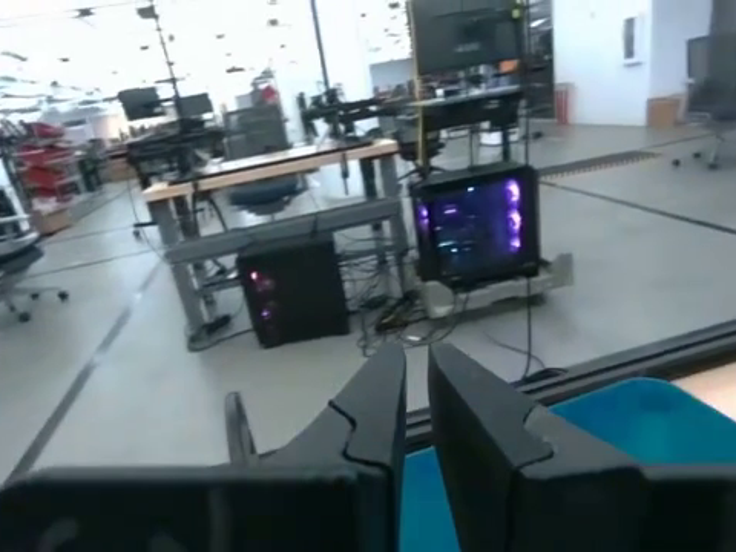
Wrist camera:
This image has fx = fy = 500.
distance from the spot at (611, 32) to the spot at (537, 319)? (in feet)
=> 14.9 ft.
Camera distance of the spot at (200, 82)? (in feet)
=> 13.2 ft.
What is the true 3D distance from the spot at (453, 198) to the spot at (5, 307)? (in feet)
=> 11.5 ft.
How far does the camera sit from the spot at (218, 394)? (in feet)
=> 6.9 ft.
